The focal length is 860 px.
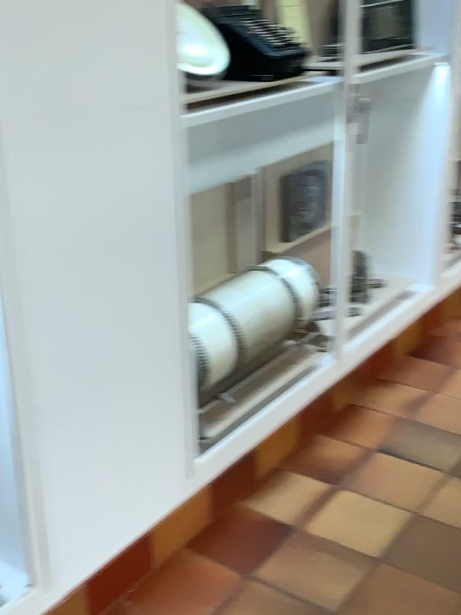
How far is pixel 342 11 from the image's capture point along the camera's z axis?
122 inches

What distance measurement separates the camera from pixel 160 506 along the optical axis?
2.29m

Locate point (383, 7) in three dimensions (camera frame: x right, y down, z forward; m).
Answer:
(0.58, -1.13, 3.23)

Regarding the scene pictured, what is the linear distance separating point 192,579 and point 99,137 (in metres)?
1.16

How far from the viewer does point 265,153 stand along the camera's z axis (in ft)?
9.79

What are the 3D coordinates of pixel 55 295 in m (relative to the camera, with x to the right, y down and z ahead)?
(-0.37, -0.03, 1.83)

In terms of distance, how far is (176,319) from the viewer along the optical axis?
84.7 inches

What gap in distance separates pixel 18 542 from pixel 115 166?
35.0 inches

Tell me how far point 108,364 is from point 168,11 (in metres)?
0.81

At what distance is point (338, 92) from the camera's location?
10.5 feet

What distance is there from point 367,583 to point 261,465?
615 millimetres

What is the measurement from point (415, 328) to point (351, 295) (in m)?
0.32

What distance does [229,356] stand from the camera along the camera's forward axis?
8.67ft

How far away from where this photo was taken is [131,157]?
199 cm

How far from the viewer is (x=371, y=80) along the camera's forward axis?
3.38 meters

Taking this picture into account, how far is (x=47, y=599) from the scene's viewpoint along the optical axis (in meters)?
2.02

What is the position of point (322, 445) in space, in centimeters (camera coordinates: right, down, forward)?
(30, 45, 284)
